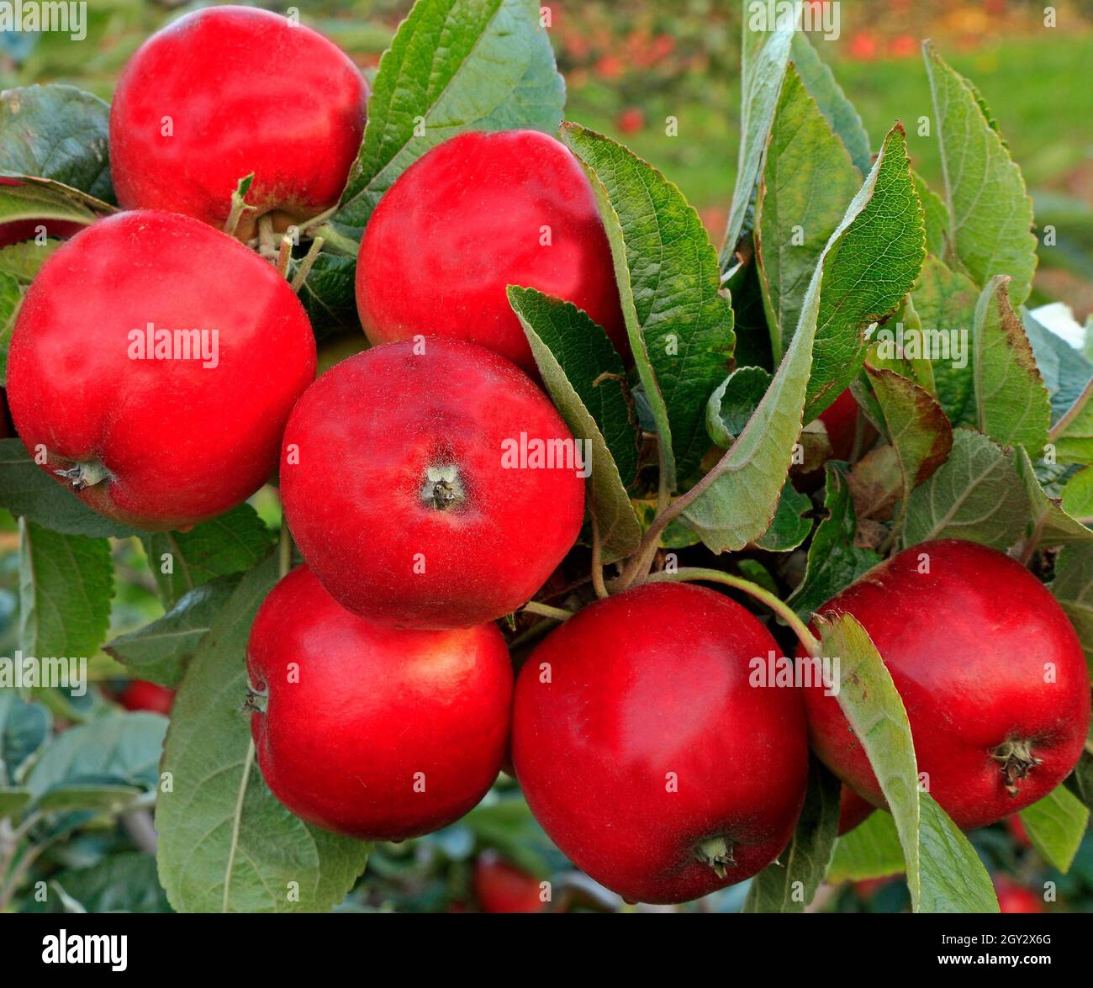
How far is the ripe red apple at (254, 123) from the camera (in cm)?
54.5
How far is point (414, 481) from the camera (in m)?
0.480
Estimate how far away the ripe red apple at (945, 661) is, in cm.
51.4
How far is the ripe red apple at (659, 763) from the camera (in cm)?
50.8
